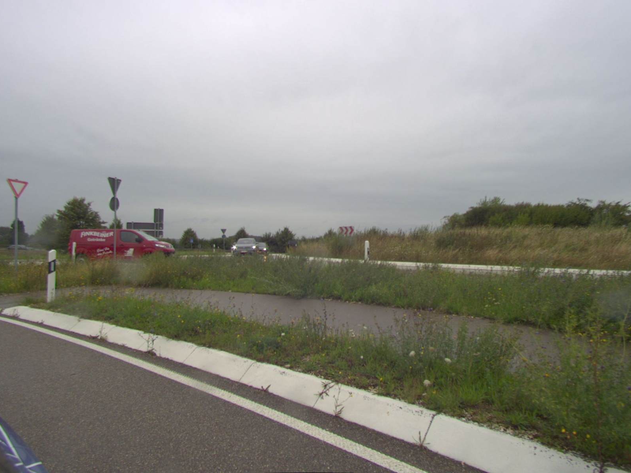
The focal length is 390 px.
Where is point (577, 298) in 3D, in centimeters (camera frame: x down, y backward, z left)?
(90, -592, -393)

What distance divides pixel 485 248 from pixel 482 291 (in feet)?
49.6

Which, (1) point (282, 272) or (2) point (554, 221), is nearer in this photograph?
(1) point (282, 272)

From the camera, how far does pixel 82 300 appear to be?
7908 millimetres

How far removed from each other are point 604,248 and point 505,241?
4.54 metres

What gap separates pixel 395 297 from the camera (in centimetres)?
781

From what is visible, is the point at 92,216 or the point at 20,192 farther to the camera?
the point at 92,216

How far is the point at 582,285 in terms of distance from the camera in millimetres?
6201

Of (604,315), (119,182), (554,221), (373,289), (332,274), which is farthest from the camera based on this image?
(554,221)

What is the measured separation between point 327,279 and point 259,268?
356cm

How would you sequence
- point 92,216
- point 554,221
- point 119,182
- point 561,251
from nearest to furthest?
point 119,182 < point 561,251 < point 554,221 < point 92,216

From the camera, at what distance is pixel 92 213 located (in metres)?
38.2

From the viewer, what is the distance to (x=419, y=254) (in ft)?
67.0

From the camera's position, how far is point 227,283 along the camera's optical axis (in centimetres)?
1072

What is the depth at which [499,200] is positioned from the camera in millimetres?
42906

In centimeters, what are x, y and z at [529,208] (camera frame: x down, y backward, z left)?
(-228, -3284, -1780)

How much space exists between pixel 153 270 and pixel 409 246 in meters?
15.7

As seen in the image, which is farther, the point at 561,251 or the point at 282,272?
the point at 561,251

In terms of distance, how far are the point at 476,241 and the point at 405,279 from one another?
542 inches

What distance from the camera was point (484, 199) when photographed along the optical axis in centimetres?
4334

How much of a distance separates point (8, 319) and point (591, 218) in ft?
127

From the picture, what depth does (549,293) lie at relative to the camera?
6299 millimetres

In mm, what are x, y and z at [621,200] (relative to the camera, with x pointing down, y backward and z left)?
(-2727, -30659, -23733)
